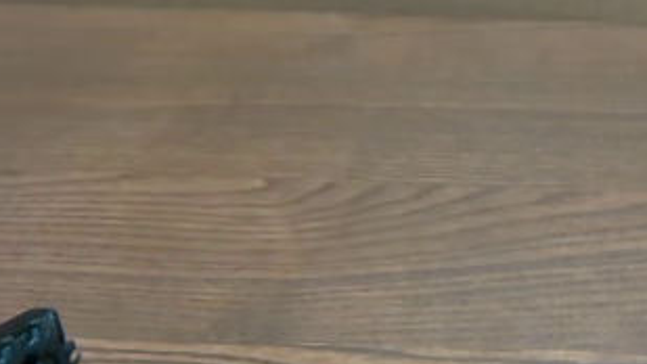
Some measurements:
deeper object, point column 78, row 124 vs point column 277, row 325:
point column 78, row 124
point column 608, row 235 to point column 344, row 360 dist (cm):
16.1
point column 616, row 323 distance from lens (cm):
31.1
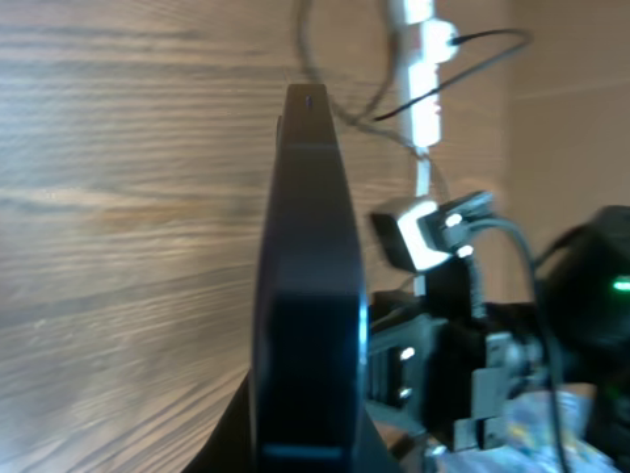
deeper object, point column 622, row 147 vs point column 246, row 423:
point column 622, row 147
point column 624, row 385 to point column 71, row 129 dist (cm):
36.5
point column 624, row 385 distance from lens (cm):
25.3
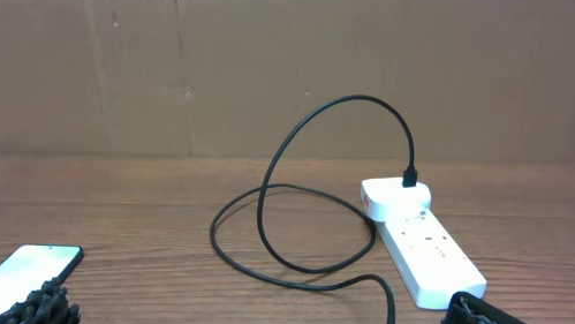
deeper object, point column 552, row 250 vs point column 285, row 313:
point column 552, row 250
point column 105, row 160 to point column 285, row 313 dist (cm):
44.7
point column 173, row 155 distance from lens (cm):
64.3
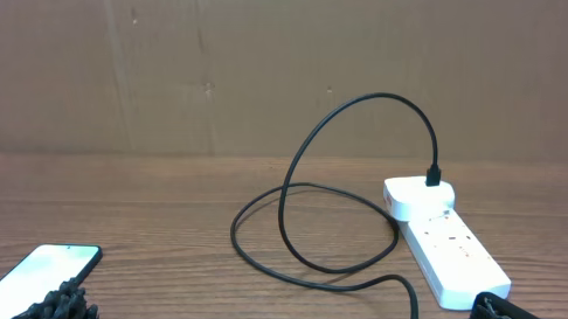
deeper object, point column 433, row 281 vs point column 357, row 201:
point column 357, row 201
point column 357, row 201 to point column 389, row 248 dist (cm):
10.4
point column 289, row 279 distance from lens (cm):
36.3
